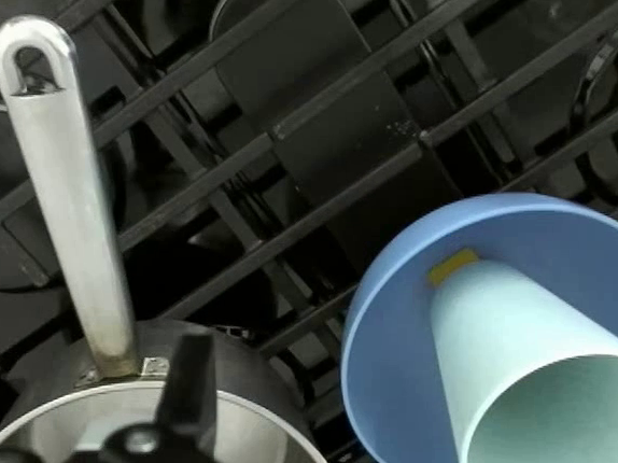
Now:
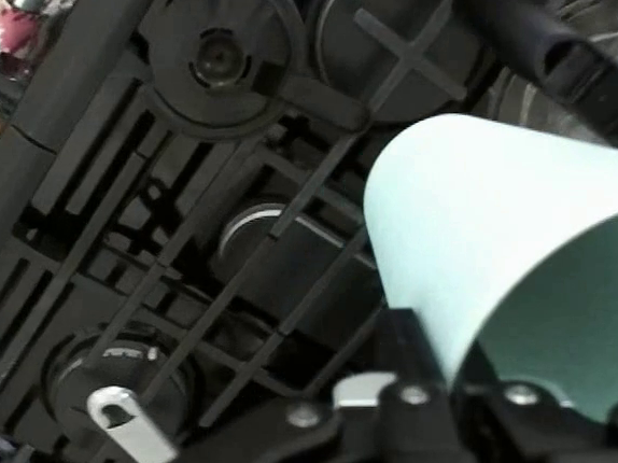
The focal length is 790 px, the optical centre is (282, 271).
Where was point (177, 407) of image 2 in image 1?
hidden
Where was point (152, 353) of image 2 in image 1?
hidden
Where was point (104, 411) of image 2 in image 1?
[16, 60]
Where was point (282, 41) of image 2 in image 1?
out of view
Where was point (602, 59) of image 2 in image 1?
out of view
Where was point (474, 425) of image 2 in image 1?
on the gripper
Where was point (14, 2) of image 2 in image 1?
out of view
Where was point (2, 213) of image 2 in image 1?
out of view
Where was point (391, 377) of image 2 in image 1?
on the gripper
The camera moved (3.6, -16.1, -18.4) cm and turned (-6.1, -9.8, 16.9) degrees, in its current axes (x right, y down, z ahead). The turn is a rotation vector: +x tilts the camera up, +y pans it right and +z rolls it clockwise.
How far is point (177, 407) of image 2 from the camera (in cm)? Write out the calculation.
Match in image 1: hidden, so can't triangulate
Depth by eye ≈ 64.5 cm
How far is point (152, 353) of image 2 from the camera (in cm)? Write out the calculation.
Match in image 1: hidden, so can't triangulate
Depth by eye ≈ 61.6 cm
